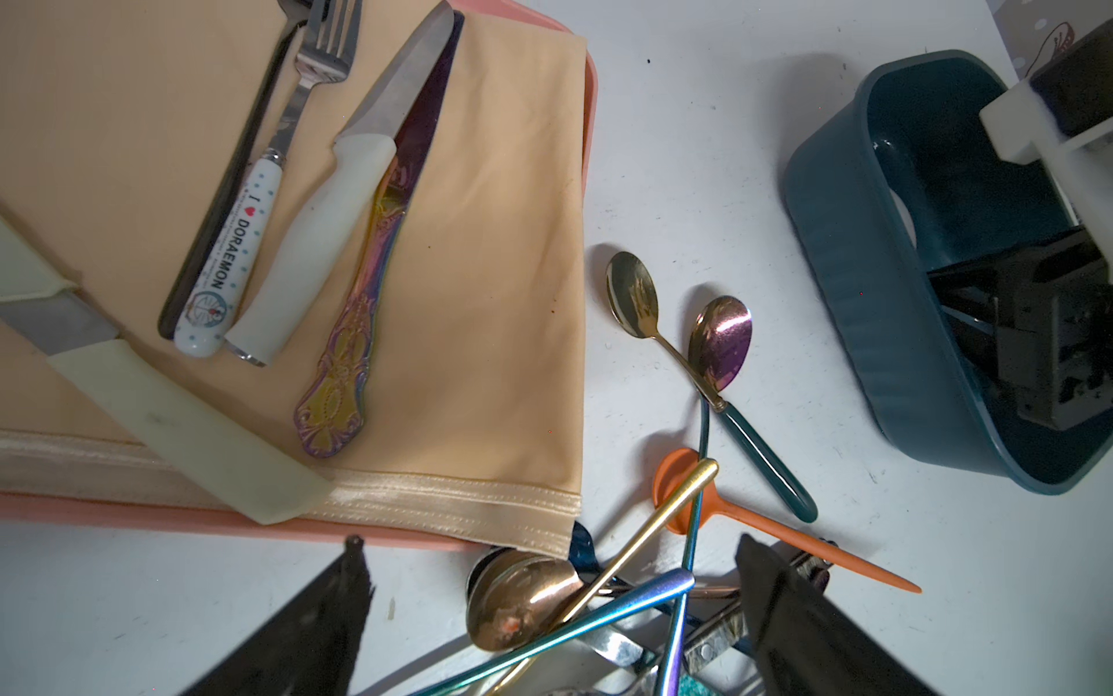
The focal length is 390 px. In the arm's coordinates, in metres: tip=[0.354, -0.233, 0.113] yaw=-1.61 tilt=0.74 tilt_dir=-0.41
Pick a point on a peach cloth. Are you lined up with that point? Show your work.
Peach cloth: pixel (494, 240)
Going straight down, the gripper lands at: (498, 505)
Offset right in the image ≈ -0.003 m
Offset up in the image ≈ 0.118 m
Image right, in the arm's axes = (cos(yaw), sin(yaw)) = (cos(-1.61), sin(-1.61)) = (-0.039, -0.999)
Image up, in the arm's axes = (-sin(yaw), cos(yaw)) = (0.999, -0.039)
Move = offset right × image right + offset up × image up = -0.003 × (-0.039, -0.999) + 0.118 × (0.999, -0.039) = (0.118, -0.002) m
New position = tip + move = (0.354, -0.233) + (0.118, -0.002) = (0.472, -0.235) m
Length of the move = √(0.118² + (-0.002)²) = 0.118 m
Lined up (within 0.02 m)? 0.118 ≥ 0.02, so no
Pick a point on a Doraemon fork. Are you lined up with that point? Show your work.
Doraemon fork: pixel (252, 210)
Going straight down, the gripper lands at: (498, 505)
Offset right in the image ≈ -0.106 m
Offset up in the image ≈ 0.114 m
Image right, in the arm's axes = (cos(yaw), sin(yaw)) = (cos(-1.61), sin(-1.61)) = (-0.039, -0.999)
Image up, in the arm's axes = (-sin(yaw), cos(yaw)) = (0.999, -0.039)
Move = offset right × image right + offset up × image up = -0.106 × (-0.039, -0.999) + 0.114 × (0.999, -0.039) = (0.118, 0.101) m
New position = tip + move = (0.354, -0.233) + (0.118, 0.101) = (0.472, -0.132) m
Length of the move = √(0.118² + 0.101²) = 0.155 m
Lined up (within 0.02 m)? 0.155 ≥ 0.02, so no
